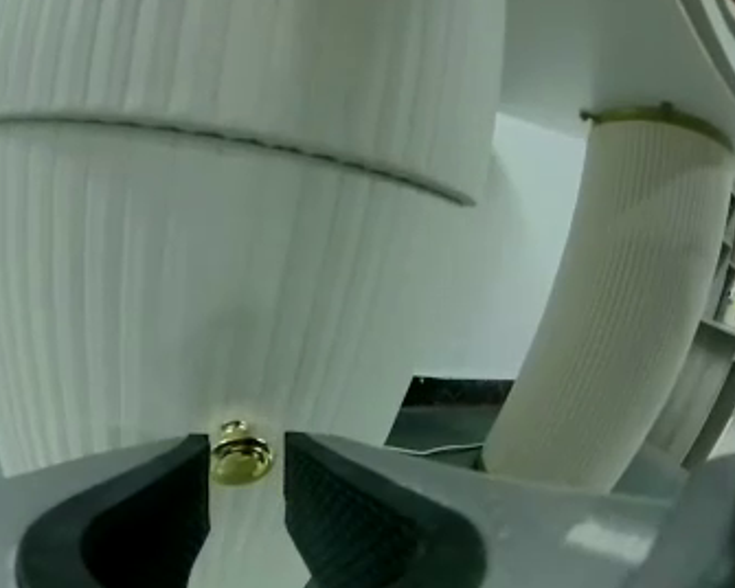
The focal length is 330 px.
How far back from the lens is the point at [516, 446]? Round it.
60 centimeters
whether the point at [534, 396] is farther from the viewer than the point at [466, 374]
no
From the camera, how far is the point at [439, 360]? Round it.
88 centimeters
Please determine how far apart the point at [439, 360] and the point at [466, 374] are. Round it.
10 centimeters
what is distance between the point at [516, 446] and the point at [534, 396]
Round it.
10 centimeters
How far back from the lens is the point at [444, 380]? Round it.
89 centimeters
